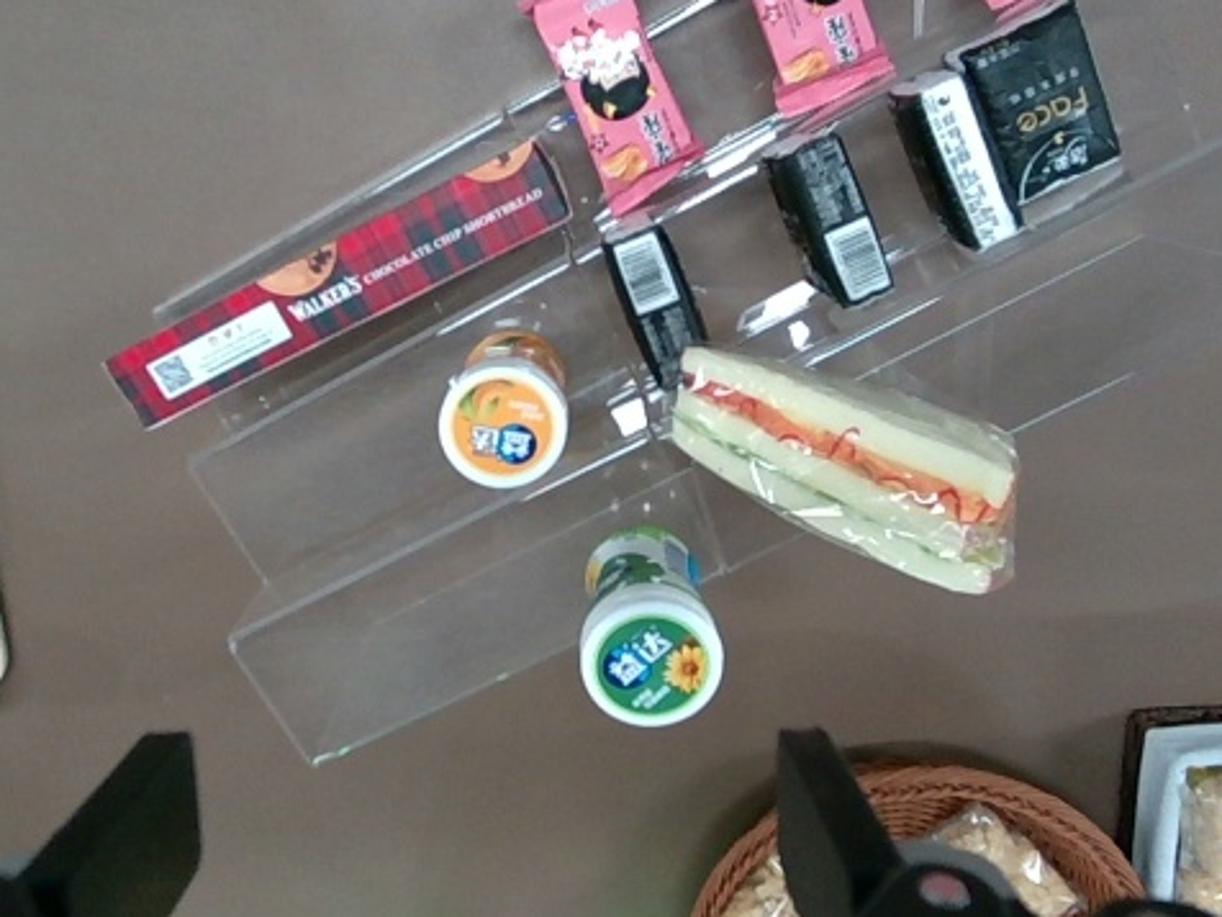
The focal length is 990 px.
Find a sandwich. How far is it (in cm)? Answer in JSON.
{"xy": [874, 468], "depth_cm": 36.4}
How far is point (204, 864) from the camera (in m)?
0.69
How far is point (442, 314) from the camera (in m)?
0.57
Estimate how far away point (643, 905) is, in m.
0.69
